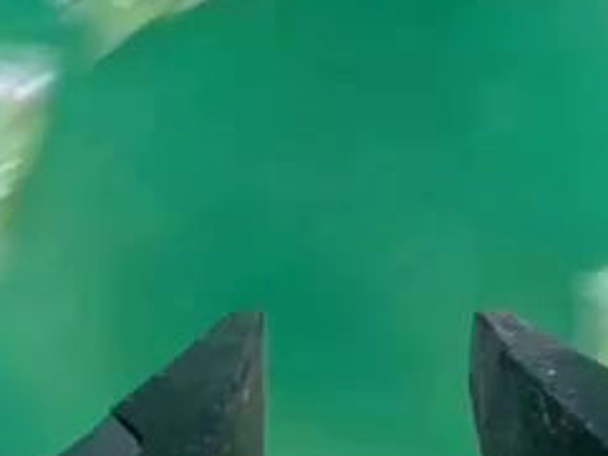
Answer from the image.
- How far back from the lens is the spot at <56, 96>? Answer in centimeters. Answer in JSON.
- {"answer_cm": 27.4}
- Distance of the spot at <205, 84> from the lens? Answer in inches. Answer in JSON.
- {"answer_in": 11.0}
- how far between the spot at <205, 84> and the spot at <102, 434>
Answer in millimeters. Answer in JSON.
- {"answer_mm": 218}
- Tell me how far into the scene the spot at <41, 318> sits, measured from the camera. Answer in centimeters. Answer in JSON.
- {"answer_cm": 26.9}
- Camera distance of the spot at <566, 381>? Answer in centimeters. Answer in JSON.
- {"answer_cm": 8.2}
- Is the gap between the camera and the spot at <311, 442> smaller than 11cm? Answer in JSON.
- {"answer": false}
